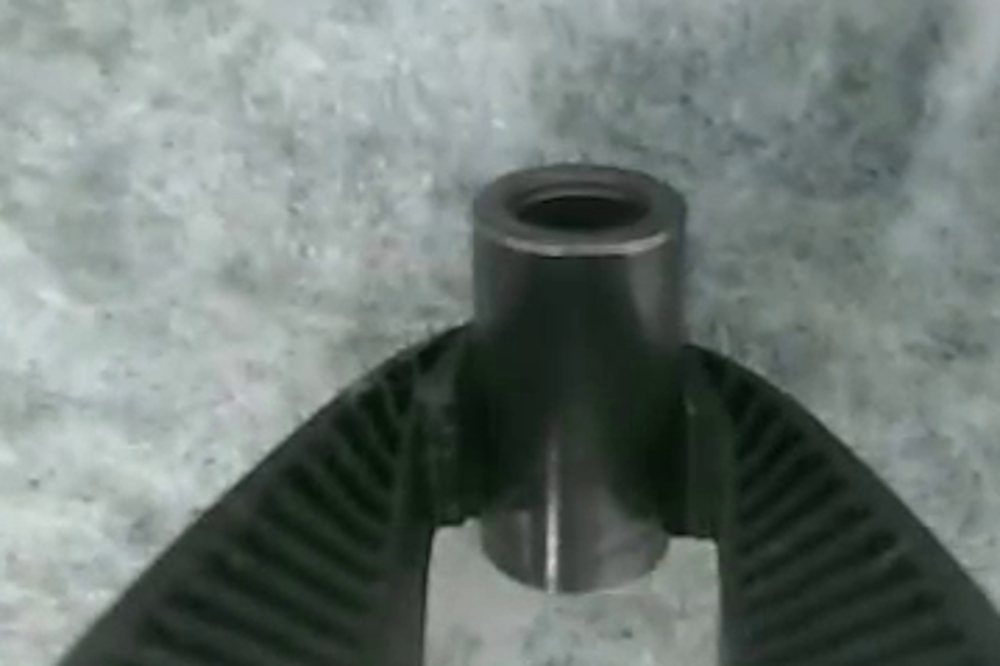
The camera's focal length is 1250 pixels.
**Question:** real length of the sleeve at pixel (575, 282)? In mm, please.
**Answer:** Probably 39 millimetres.

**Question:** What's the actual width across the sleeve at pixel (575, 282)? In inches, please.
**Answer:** Approximately 0.8 inches.

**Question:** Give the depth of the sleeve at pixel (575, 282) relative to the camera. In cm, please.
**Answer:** I'd say 10.7 centimetres.

